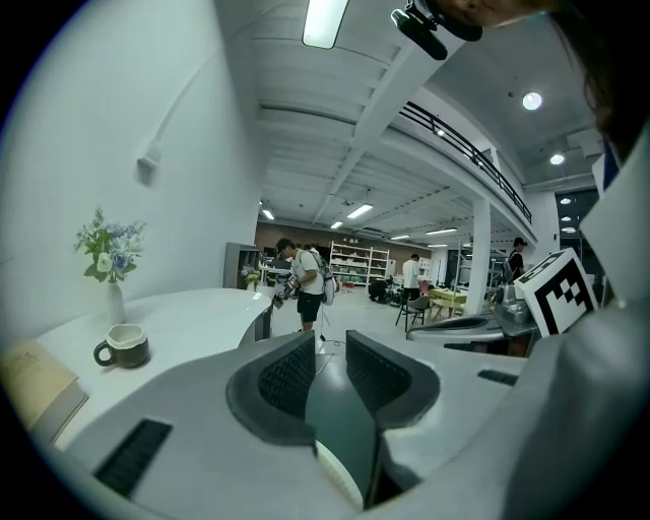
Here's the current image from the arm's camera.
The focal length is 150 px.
please estimate depth for the surface at [407, 247] Answer: 490 cm
camera to the surface at [447, 304] distance pls Answer: 247 cm
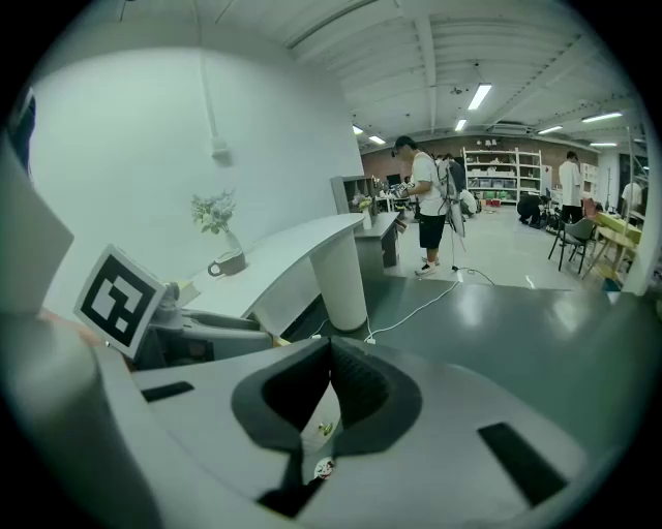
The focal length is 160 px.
please estimate depth for the surface at [341, 197] Answer: 146 cm
camera to the surface at [260, 267] distance pls Answer: 48 cm
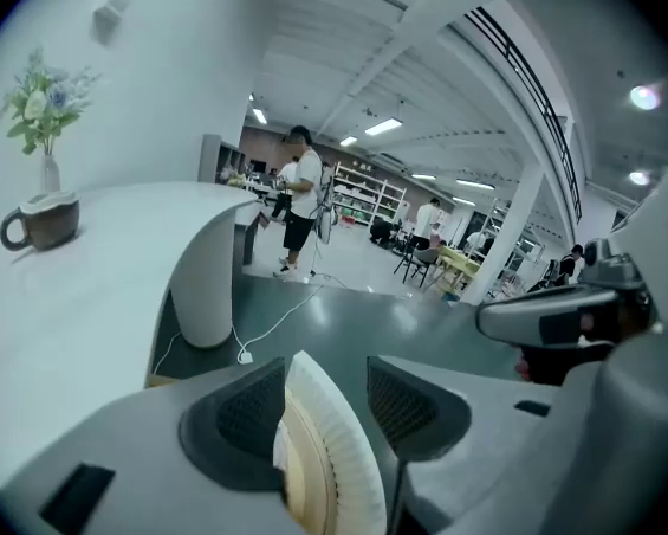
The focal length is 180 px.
please estimate depth for the surface at [235, 142] Answer: 157 cm
camera to the surface at [272, 298] distance pls Answer: 128 cm
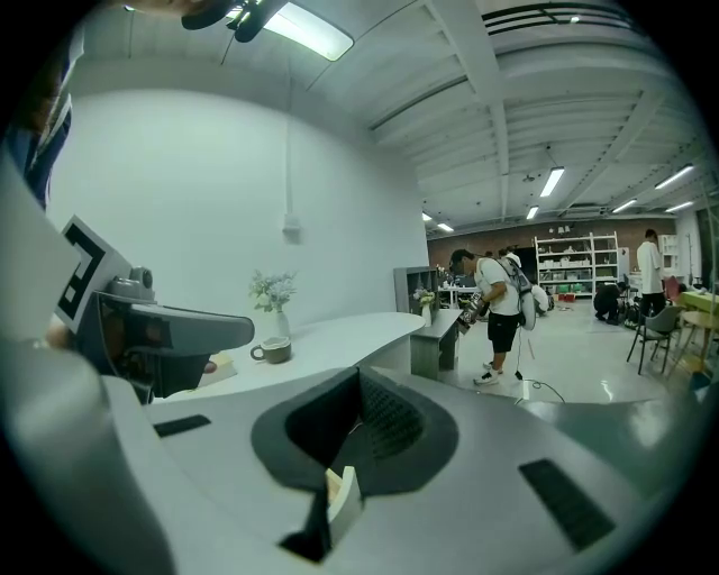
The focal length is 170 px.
please estimate depth for the surface at [255, 229] Answer: 75 cm
camera to the surface at [426, 203] distance pls Answer: 363 cm
